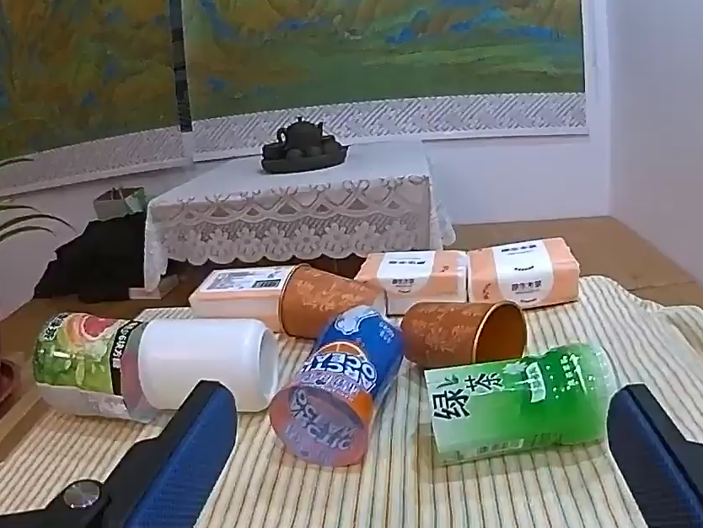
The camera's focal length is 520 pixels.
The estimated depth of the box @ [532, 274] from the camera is 51.2 cm.
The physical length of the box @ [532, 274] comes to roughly 11.2 cm.
